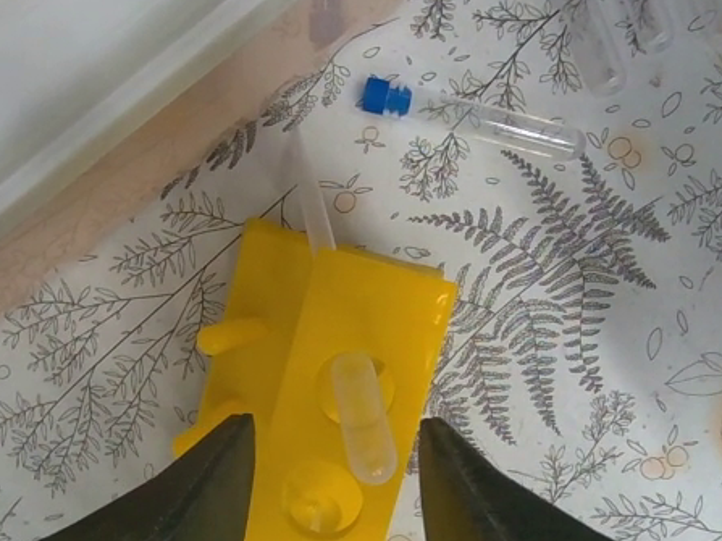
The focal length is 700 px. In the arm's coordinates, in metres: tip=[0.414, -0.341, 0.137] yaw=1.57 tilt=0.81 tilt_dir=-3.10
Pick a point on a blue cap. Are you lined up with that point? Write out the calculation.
Blue cap: at (385, 99)
Where the gripper would land, going straight down: (344, 407)
Offset right in the image: about 0.010 m
Offset up in the image: about 0.101 m
Image right, in the arm's axes = (cos(yaw), sin(yaw)) = (cos(1.57), sin(1.57)) = (0.001, 1.000)
Image up, in the arm's axes = (-sin(yaw), cos(yaw)) = (-1.000, 0.001)
Move = offset right * image right + offset up * image up = 0.010 * (0.001, 1.000) + 0.101 * (-1.000, 0.001) = (-0.101, 0.010) m
Target = tip + move = (0.414, -0.341) + (-0.101, 0.010) = (0.313, -0.331) m
Length of the move = sqrt((-0.101)^2 + 0.010^2) = 0.101 m
Lined up (within 0.02 m)? 0.101 >= 0.02, so no
